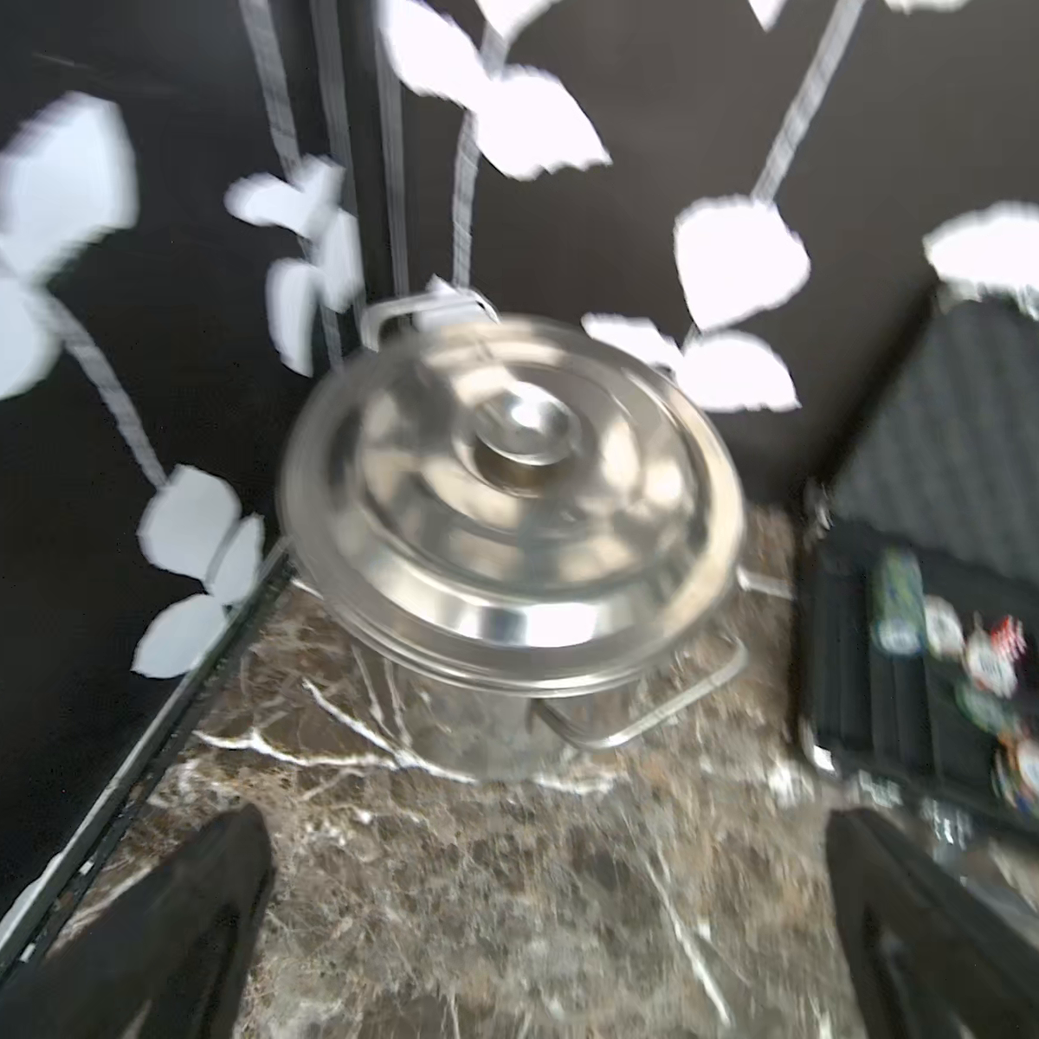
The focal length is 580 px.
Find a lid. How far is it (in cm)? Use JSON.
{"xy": [515, 495], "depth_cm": 31.5}
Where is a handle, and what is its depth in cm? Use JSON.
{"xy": [734, 665], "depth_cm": 45.9}
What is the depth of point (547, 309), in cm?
52.8
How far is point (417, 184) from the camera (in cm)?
48.3
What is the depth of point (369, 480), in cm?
30.7
